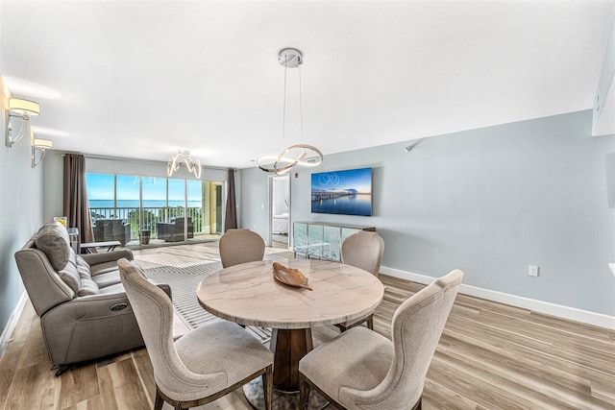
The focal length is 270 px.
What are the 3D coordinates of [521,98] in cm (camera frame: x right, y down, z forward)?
(207, -104, 263)

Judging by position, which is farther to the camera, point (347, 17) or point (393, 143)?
point (393, 143)

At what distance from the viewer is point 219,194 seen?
27.8ft

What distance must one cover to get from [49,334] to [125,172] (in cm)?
568

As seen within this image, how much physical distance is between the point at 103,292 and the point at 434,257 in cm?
413

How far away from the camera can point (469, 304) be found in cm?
335

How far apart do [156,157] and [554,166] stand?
7251mm

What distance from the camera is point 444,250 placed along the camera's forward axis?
3973 millimetres

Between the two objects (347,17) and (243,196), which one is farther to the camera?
(243,196)

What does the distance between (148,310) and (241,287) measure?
657mm

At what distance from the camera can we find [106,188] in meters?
6.50

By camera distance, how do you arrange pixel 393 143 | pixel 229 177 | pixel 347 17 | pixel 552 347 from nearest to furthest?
1. pixel 347 17
2. pixel 552 347
3. pixel 393 143
4. pixel 229 177

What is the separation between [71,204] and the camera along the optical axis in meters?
5.84

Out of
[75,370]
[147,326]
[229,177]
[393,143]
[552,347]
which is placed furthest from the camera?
[229,177]

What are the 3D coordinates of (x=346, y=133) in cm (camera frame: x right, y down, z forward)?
(58, -106, 405)

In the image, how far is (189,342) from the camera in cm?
154

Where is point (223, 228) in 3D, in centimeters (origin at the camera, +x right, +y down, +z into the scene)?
(-261, 72, 841)

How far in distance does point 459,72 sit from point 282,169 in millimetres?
1605

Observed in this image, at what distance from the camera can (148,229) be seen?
23.3 ft

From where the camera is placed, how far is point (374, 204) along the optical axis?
488 centimetres

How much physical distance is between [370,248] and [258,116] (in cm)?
202

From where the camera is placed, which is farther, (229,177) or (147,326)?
(229,177)

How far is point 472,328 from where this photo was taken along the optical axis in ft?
8.98
